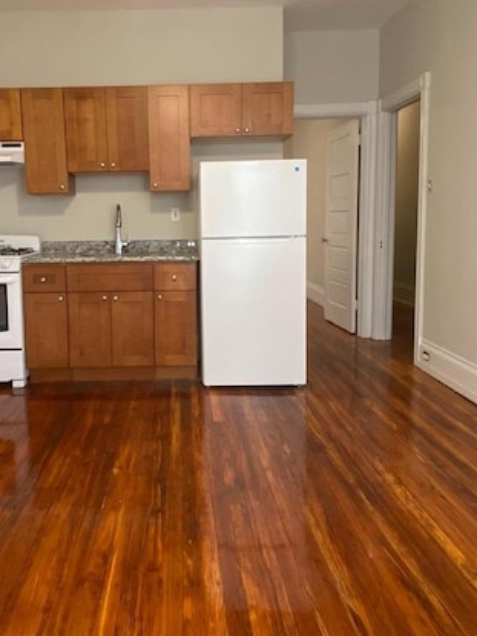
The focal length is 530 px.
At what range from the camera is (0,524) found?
2.05 metres

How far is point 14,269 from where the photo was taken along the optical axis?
3.62 metres

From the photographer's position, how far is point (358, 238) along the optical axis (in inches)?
197

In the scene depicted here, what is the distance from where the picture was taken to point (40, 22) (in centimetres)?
389

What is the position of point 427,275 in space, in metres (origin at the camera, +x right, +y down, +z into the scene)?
(1.36, -0.34, 4.09)

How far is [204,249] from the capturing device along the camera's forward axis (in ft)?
11.8

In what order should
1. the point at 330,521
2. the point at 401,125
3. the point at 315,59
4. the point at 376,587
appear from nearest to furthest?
1. the point at 376,587
2. the point at 330,521
3. the point at 315,59
4. the point at 401,125

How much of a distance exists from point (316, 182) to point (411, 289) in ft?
5.68

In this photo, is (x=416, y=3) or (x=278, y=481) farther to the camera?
(x=416, y=3)

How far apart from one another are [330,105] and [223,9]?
131 cm

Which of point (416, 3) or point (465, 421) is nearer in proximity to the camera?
point (465, 421)

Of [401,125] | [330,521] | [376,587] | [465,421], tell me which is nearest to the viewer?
[376,587]

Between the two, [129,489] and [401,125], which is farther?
[401,125]

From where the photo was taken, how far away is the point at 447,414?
3.33m

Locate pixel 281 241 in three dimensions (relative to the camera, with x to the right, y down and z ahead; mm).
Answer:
(268, -535, 3629)

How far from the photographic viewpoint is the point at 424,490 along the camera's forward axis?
2.44 meters

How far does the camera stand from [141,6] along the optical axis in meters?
3.93

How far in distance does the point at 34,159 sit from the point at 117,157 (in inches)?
24.9

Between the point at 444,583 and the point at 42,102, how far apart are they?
379 centimetres

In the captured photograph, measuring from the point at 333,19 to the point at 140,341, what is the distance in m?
3.16

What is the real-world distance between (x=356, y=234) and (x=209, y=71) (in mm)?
1980

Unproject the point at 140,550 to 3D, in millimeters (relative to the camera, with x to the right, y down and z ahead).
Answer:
(-366, 824, 1928)

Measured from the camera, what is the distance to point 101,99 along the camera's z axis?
150 inches
